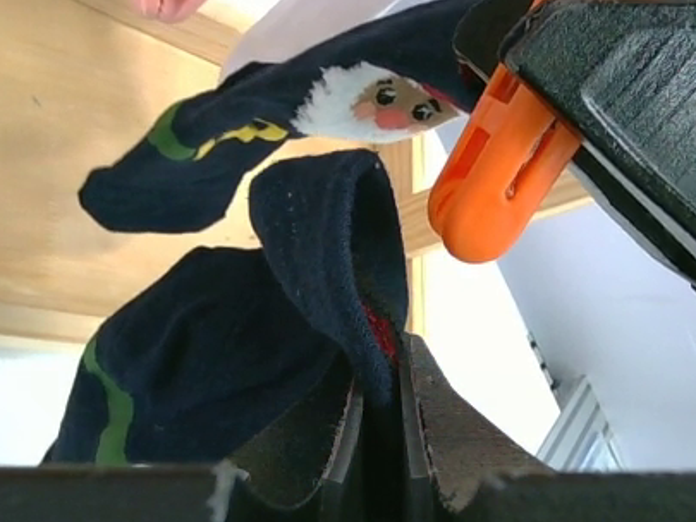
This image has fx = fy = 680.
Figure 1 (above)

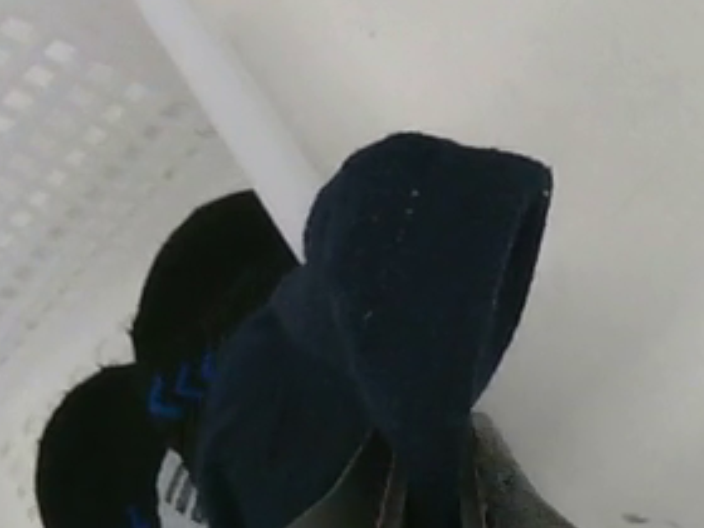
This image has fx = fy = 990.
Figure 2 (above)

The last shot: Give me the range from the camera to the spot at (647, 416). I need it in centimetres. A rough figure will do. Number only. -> 25
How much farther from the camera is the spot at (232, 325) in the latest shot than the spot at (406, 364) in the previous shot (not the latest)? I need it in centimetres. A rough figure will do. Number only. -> 18
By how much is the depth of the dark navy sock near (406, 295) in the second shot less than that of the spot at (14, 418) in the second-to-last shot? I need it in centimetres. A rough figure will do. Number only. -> 23
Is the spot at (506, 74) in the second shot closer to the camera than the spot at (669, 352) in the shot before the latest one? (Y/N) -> Y
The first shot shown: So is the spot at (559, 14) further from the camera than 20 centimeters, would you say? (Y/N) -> N
